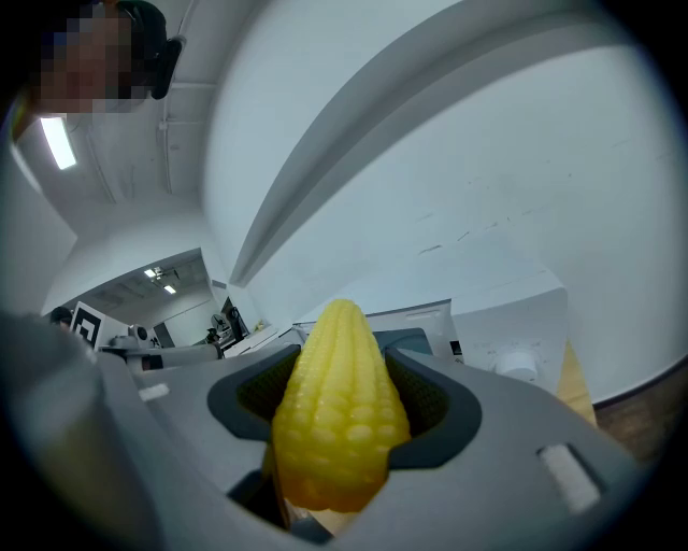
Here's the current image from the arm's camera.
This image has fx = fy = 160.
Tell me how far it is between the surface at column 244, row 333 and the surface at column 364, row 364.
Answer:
Approx. 2608 mm
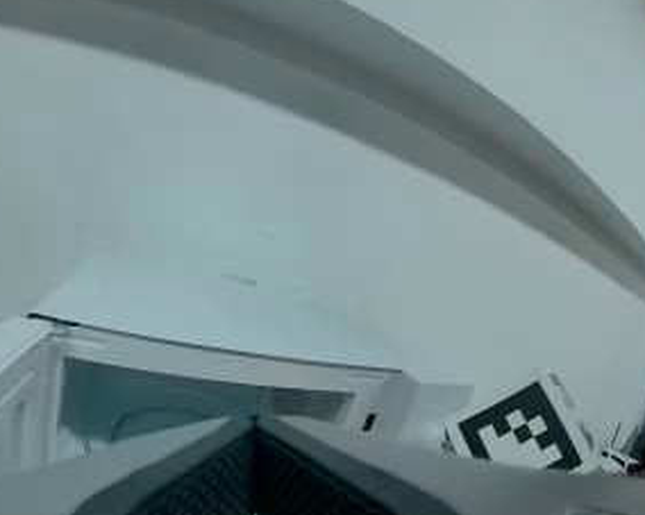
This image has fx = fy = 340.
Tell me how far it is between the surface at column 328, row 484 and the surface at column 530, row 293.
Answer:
Approx. 1203 mm
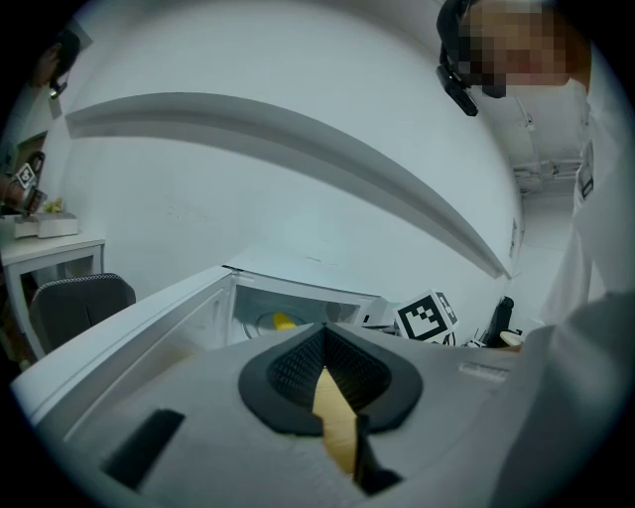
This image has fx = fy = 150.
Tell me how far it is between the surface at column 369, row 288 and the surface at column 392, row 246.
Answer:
Approx. 464 mm
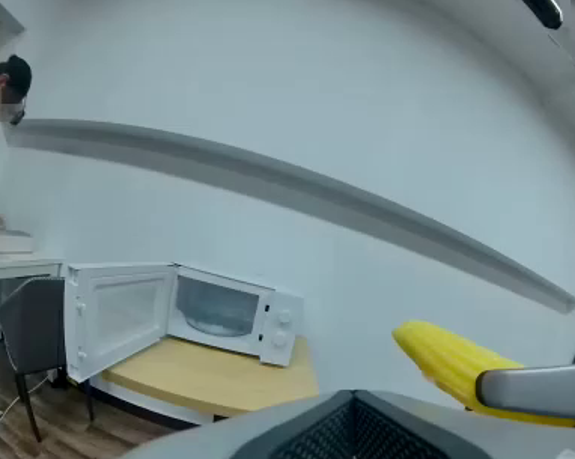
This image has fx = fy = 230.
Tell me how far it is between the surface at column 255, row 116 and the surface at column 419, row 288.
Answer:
Approx. 1208 mm
